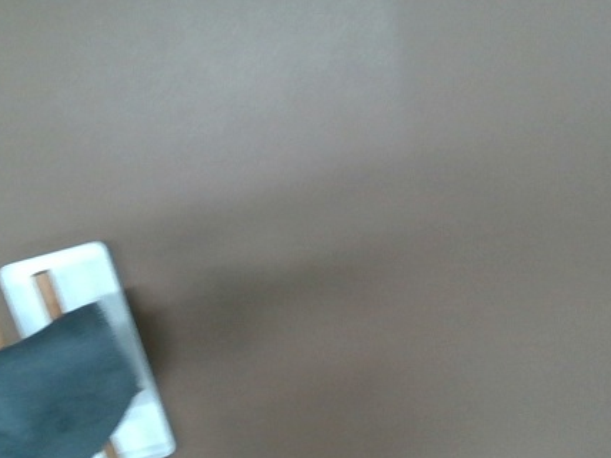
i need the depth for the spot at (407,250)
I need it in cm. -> 55.3 centimeters
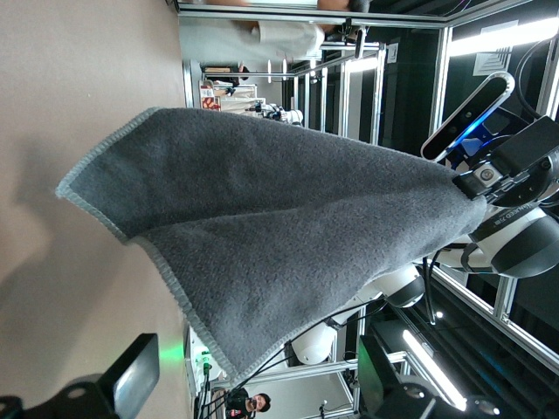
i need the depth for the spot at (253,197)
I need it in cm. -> 20.1 centimeters
